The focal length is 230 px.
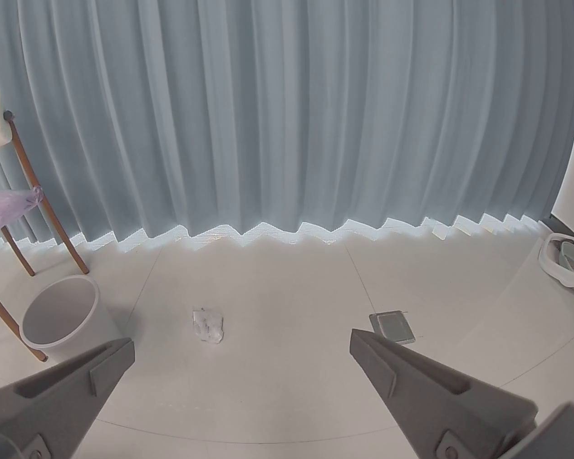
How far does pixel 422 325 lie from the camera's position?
69.2 cm

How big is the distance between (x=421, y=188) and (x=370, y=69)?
58.7cm

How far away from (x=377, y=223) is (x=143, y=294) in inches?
41.12

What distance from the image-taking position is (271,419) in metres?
0.450

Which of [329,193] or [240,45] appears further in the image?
[329,193]

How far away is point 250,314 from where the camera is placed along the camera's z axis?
70.7 centimetres

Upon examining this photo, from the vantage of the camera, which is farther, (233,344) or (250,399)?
(233,344)

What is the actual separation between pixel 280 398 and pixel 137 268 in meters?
0.744

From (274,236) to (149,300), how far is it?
0.603 metres

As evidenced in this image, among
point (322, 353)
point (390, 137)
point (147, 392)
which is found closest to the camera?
point (147, 392)

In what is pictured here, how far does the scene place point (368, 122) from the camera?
0.857m

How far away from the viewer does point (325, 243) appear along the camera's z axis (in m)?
1.051

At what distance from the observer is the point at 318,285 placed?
0.835 m

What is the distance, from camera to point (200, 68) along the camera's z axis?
0.664 meters

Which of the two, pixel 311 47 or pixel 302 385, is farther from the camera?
pixel 311 47

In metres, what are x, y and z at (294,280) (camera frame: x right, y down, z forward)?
(0.031, 0.185, 0.848)

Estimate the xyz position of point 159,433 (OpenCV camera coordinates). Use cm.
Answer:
(-26.7, 47.0, 37.9)

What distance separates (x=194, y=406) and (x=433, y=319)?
75.5 cm

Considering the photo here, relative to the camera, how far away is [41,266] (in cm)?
76.0

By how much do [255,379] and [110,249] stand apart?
3.008ft

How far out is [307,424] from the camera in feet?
1.464

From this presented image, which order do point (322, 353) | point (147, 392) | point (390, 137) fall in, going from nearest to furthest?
point (147, 392)
point (322, 353)
point (390, 137)

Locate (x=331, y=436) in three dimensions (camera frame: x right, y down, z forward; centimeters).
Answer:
(11.8, 45.5, 42.5)
